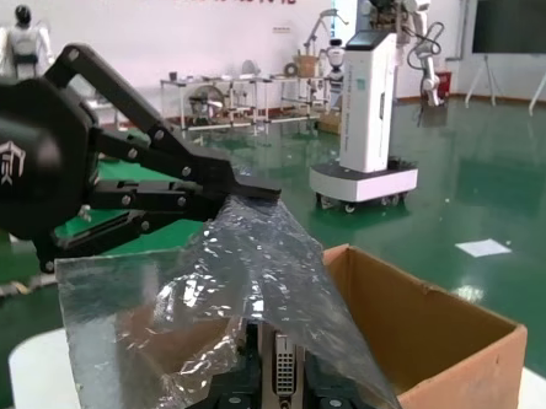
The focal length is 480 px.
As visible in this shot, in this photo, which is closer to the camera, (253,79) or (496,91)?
(253,79)

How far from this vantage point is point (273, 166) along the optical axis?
15.065ft

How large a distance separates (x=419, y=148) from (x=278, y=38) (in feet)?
9.190

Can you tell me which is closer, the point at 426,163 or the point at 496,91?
the point at 426,163

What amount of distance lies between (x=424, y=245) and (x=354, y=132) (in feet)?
3.034

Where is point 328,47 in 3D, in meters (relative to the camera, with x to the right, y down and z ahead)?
(0.796, -2.251, 6.852)

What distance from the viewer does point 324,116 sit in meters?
6.298

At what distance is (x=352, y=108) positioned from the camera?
128.62 inches

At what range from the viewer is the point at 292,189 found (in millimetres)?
3903

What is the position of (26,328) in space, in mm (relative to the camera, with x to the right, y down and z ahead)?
(-1047, 528, 2012)

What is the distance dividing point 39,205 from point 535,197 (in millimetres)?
3926

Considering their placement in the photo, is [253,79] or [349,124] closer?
[349,124]

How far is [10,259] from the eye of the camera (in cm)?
257.3

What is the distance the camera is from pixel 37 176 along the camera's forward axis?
0.711 ft

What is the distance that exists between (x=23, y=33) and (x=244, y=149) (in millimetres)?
2792

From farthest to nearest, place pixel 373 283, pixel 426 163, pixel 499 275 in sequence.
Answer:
pixel 426 163
pixel 499 275
pixel 373 283

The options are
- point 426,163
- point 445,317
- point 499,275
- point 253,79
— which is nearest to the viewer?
point 445,317

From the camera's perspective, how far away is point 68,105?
0.216 meters

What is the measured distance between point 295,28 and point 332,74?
0.995 m

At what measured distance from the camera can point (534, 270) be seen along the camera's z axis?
8.188ft

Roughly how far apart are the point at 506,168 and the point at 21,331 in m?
3.978

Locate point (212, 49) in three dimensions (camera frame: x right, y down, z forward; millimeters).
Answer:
(-826, -2101, 6446)

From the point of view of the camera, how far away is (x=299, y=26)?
269.16 inches
